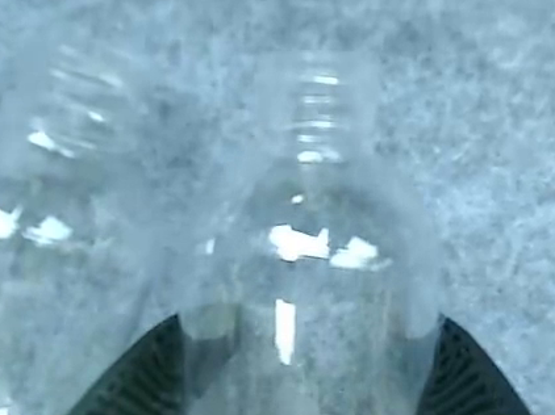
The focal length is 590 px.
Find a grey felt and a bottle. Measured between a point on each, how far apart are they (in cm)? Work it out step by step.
Grey felt: pixel (550, 24), depth ≈ 10.1 cm
Bottle: pixel (311, 322), depth ≈ 10.9 cm
Difference in the image plane ≈ 6.7 cm
Depth difference = 10.9 − 10.1 = 0.8 cm
Total distance = √(difference in the image plane² + depth difference²) = √(6.7² + 0.8²) = 6.7 cm
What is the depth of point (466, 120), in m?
0.106
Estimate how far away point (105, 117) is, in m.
0.107
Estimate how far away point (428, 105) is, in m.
0.105
